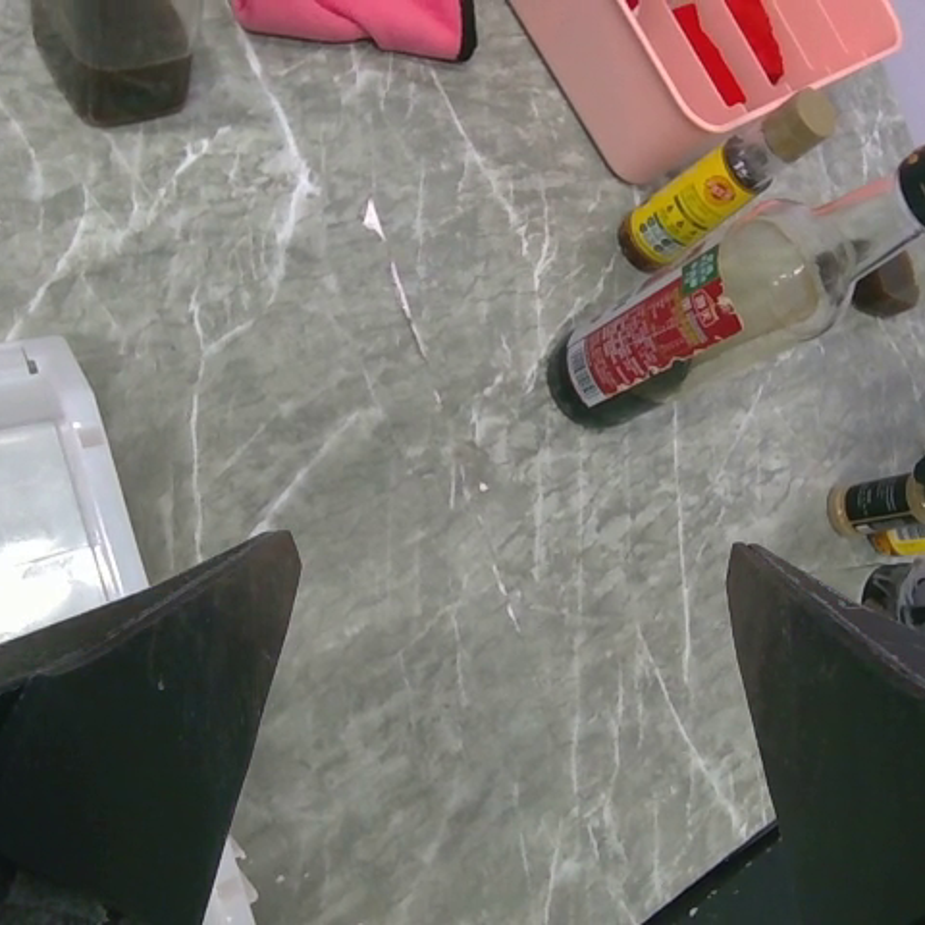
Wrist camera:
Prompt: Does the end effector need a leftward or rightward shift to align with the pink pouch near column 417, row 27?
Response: It's left for the pink pouch near column 417, row 27.

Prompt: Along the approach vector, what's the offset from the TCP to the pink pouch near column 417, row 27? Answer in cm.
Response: Around 39.9 cm forward.

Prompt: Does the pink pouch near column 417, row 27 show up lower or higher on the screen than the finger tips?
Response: The pink pouch near column 417, row 27 is higher in the image.

